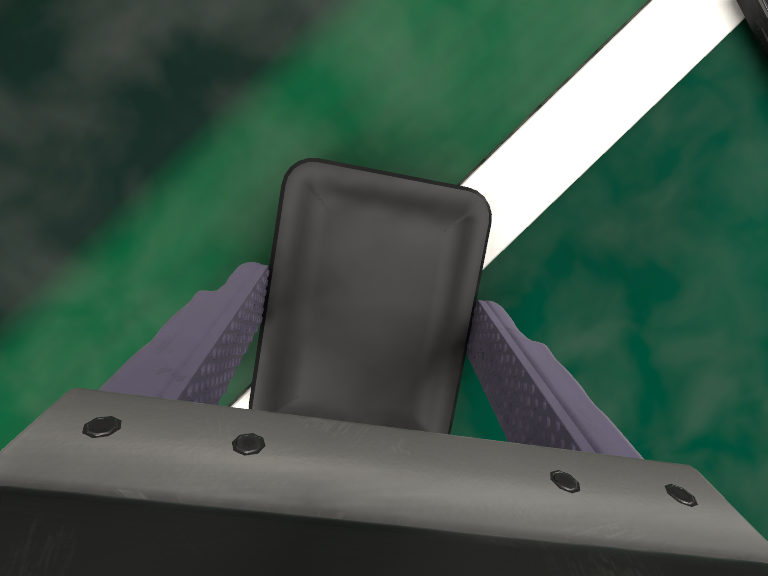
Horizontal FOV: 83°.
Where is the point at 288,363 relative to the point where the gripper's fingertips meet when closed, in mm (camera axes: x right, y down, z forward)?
(-34, 23, -5)

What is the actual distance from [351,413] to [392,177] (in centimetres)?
10.0

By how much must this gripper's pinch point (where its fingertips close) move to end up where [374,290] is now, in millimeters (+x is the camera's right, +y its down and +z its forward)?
(2, -8, -5)

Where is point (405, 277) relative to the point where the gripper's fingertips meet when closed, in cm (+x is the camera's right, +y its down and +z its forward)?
(1.5, -1.3, -0.4)

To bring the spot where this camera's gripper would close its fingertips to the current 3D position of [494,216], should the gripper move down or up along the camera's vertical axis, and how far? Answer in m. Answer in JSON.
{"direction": "up", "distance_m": 0.044}

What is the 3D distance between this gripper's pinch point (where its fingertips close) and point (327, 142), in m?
0.085

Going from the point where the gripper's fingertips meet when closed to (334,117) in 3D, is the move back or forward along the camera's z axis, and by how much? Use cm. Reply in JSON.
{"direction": "forward", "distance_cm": 2.2}

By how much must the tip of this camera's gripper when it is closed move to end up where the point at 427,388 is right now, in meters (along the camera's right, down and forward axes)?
(0.024, 0.035, 0.002)

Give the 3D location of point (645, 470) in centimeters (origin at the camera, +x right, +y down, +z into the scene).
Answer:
(4.6, 3.2, 7.7)

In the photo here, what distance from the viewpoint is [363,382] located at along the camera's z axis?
7.27 inches

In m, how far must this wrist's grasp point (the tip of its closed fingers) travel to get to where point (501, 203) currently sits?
0.088

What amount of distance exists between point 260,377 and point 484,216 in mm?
114

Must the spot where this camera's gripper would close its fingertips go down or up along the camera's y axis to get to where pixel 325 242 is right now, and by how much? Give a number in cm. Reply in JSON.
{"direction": "up", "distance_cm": 2.7}

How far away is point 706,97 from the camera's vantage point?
22.2 centimetres

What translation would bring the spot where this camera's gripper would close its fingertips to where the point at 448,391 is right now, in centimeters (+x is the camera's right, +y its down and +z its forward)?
(3.3, 3.6, 0.2)

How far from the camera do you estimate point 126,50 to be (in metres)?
0.196

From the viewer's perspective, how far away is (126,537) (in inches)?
1.86

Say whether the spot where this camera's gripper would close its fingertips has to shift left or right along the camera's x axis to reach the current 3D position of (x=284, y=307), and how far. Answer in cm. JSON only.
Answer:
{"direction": "left", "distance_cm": 3.5}

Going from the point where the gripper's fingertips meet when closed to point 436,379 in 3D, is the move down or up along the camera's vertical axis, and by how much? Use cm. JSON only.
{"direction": "down", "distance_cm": 3.1}

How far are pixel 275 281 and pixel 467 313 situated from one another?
0.081 m
